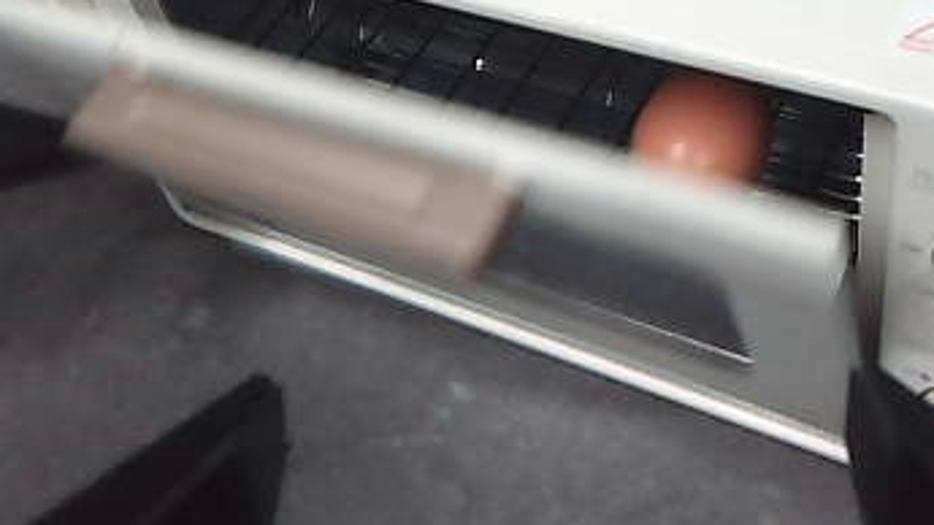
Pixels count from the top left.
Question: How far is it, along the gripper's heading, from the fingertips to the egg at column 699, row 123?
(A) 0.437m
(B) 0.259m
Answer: B

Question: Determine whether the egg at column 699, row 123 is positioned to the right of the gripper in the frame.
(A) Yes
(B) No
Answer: A

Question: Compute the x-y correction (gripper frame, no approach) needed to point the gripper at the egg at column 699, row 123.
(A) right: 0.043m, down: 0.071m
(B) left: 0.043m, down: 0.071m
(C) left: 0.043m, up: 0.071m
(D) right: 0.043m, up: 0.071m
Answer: A

